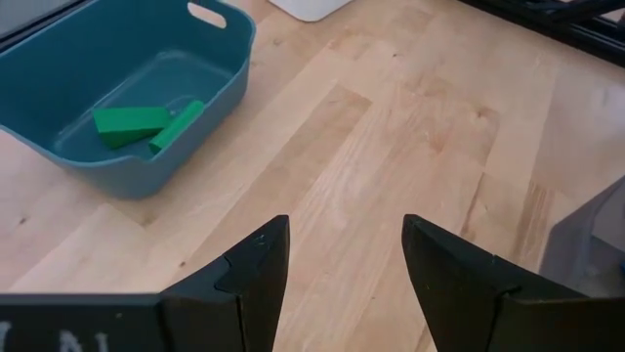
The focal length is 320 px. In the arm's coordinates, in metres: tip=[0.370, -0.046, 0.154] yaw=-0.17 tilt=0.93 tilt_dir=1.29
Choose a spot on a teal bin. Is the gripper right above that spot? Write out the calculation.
Teal bin: pixel (211, 54)
Going straight down, the gripper lands at: (299, 314)
Offset right in the image: about -0.108 m
Offset up in the image: about 0.261 m
Image right, in the arm's axes = (cos(yaw), sin(yaw)) = (cos(-0.17), sin(-0.17)) = (0.986, -0.169)
Image up, in the arm's axes = (-sin(yaw), cos(yaw)) = (0.169, 0.986)
Move = offset right * image right + offset up * image up = -0.108 * (0.986, -0.169) + 0.261 * (0.169, 0.986) = (-0.062, 0.276) m
New position = tip + move = (0.370, -0.046) + (-0.062, 0.276) = (0.308, 0.230) m
Distance to move = sqrt((-0.062)^2 + 0.276^2) = 0.283 m
Lined up (within 0.02 m)? 0.283 >= 0.02, so no
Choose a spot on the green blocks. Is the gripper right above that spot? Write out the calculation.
Green blocks: pixel (146, 124)
Going straight down, the gripper lands at: (299, 314)
Offset right in the image: about -0.151 m
Offset up in the image: about 0.162 m
Image right, in the arm's axes = (cos(yaw), sin(yaw)) = (cos(-0.17), sin(-0.17)) = (0.986, -0.169)
Image up, in the arm's axes = (-sin(yaw), cos(yaw)) = (0.169, 0.986)
Move = offset right * image right + offset up * image up = -0.151 * (0.986, -0.169) + 0.162 * (0.169, 0.986) = (-0.122, 0.185) m
New position = tip + move = (0.370, -0.046) + (-0.122, 0.185) = (0.248, 0.139) m
Distance to move = sqrt((-0.122)^2 + 0.185^2) = 0.222 m
Lined up (within 0.02 m)? 0.222 >= 0.02, so no
